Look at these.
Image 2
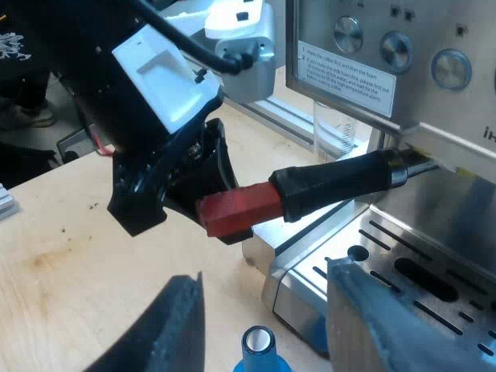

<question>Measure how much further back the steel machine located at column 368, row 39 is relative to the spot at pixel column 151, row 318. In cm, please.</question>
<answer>16.0</answer>
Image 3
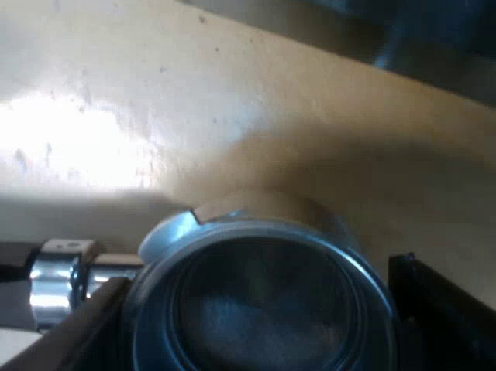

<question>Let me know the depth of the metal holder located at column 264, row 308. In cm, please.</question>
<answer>12.5</answer>
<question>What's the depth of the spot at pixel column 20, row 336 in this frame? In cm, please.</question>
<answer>17.5</answer>
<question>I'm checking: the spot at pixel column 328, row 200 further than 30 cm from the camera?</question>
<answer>No</answer>
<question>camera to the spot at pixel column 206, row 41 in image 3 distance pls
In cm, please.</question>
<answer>13.6</answer>
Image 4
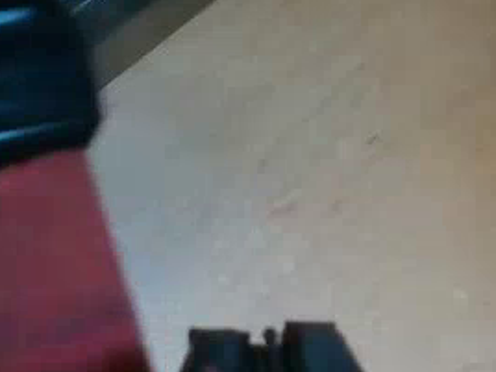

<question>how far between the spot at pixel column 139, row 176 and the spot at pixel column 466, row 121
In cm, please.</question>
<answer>12.2</answer>
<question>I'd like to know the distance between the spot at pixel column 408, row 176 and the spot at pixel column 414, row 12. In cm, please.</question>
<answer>6.4</answer>
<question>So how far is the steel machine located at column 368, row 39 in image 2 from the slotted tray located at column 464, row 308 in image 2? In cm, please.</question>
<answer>24.0</answer>
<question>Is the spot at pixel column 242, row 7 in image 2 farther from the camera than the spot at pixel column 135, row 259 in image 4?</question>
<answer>No</answer>
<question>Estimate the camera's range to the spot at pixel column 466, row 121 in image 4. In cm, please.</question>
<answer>39.8</answer>
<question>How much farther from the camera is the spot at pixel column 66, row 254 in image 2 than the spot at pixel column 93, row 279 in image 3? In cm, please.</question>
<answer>40.2</answer>
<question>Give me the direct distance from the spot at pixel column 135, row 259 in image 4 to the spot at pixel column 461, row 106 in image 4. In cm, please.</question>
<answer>13.4</answer>
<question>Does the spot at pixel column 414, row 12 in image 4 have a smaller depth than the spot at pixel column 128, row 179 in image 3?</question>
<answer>No</answer>
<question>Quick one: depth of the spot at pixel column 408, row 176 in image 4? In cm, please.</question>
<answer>38.3</answer>
